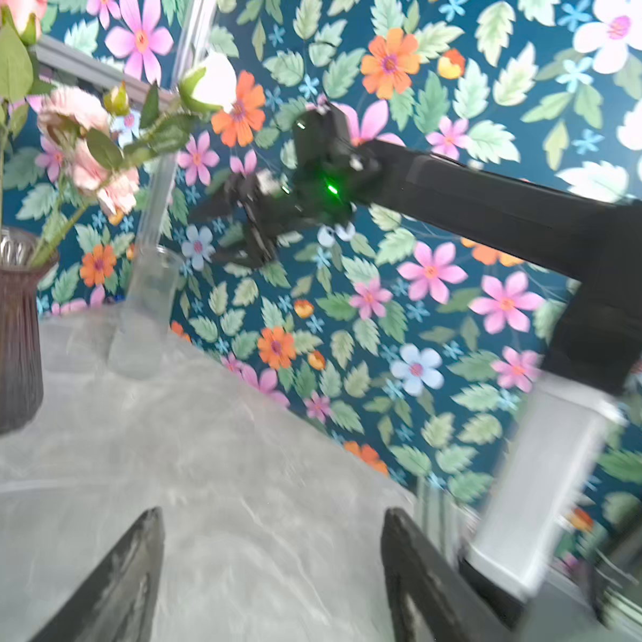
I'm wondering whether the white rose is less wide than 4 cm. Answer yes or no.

no

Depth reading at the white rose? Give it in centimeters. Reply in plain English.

36.4 cm or so.

